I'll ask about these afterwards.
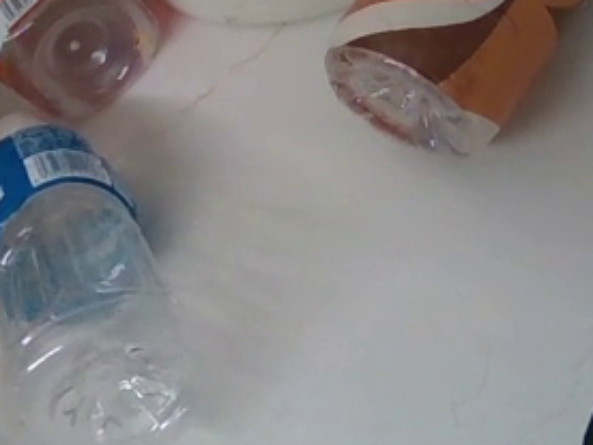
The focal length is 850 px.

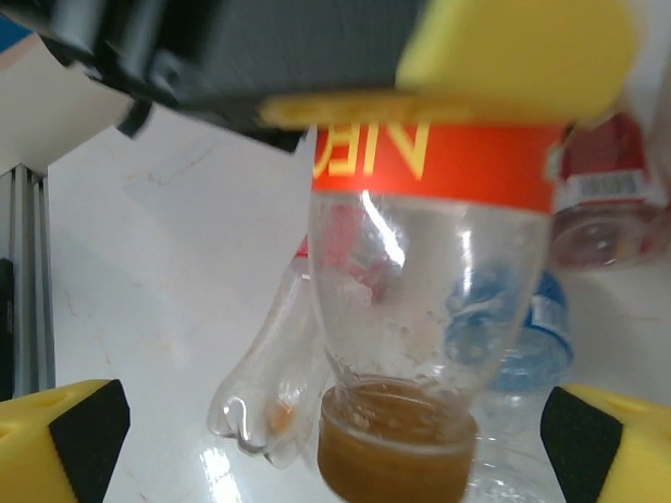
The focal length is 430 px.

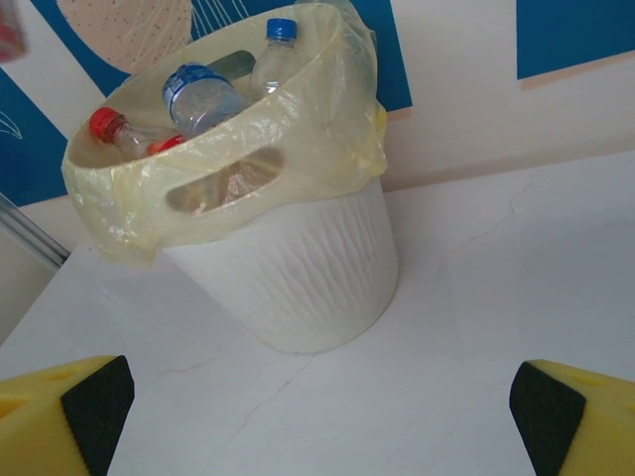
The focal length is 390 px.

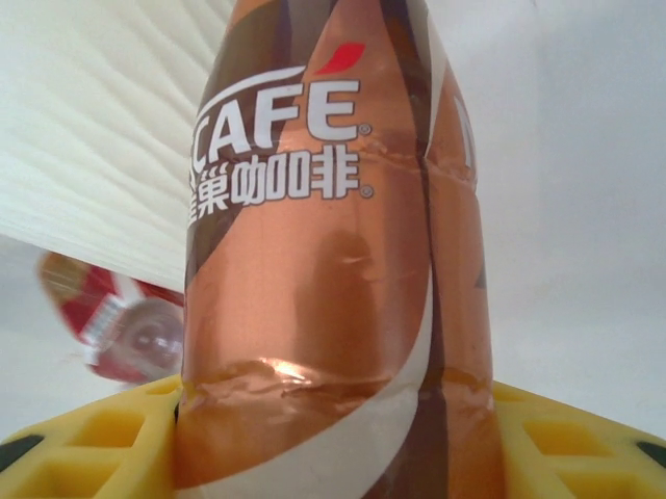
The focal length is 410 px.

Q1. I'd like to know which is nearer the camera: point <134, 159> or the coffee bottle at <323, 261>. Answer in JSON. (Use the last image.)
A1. {"estimate": "coffee bottle at <323, 261>"}

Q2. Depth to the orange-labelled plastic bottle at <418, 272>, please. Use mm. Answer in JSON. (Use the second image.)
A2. {"estimate_mm": 87}

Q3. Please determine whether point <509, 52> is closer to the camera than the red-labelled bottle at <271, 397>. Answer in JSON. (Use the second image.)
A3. {"estimate": true}

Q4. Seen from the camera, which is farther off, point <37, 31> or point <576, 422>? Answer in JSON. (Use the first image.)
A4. {"estimate": "point <37, 31>"}

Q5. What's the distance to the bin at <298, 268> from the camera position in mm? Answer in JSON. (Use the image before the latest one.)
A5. {"estimate_mm": 341}

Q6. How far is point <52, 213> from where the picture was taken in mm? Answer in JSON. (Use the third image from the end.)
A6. {"estimate_mm": 524}

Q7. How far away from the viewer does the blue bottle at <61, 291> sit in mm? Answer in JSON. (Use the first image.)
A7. {"estimate_mm": 263}

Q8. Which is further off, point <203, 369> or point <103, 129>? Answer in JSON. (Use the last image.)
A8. {"estimate": "point <103, 129>"}

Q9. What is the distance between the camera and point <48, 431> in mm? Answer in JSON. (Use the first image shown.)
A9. {"estimate_mm": 261}

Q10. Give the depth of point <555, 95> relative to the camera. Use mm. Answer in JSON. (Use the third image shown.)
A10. {"estimate_mm": 470}

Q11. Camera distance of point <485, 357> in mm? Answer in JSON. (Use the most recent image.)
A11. {"estimate_mm": 68}

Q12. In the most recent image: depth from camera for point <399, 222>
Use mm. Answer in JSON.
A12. {"estimate_mm": 63}

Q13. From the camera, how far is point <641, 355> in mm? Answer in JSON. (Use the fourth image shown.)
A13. {"estimate_mm": 192}

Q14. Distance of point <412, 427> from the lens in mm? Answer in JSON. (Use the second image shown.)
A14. {"estimate_mm": 92}

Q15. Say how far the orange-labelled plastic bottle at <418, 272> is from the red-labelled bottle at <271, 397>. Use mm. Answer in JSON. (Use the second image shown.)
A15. {"estimate_mm": 233}

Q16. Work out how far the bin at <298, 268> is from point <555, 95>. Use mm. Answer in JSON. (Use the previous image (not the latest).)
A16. {"estimate_mm": 388}

